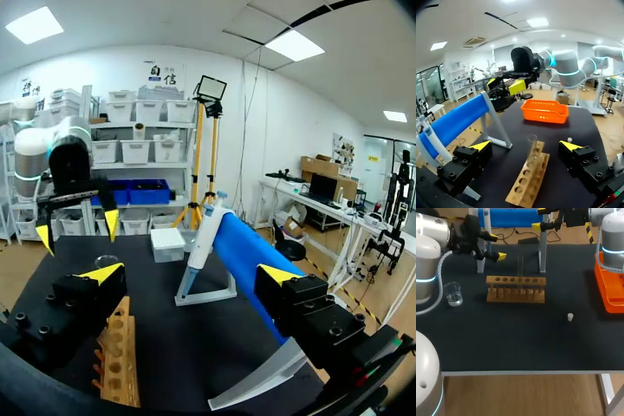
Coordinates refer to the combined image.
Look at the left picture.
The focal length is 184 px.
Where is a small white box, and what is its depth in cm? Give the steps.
Location: (168, 243)
Edge pixels: (151, 246), (184, 243)
Size in pixels = sqrt((184 - 151)^2 + (246 - 243)^2) = 33 px
True size ≈ 10.8 cm
Depth = focal length * true size / size in pixels = 184 * 10.8 / 33 = 60.2 cm
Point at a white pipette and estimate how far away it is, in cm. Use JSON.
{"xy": [202, 245], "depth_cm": 30.8}
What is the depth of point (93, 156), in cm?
164.1
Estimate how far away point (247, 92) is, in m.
2.287
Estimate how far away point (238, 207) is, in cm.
280.1
